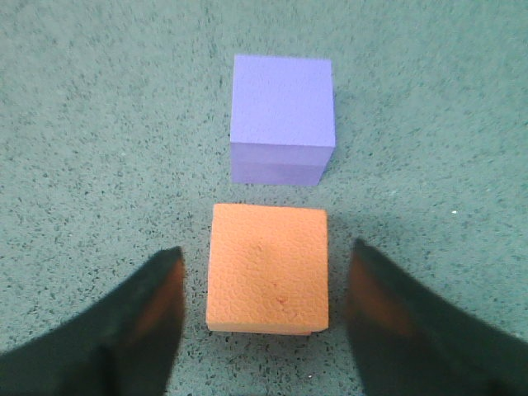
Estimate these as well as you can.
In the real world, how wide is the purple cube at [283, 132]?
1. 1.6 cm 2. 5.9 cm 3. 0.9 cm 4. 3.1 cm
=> 2.
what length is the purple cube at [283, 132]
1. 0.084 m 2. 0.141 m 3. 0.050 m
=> 1.
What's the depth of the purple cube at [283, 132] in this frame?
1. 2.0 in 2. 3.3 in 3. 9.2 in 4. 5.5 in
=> 3.
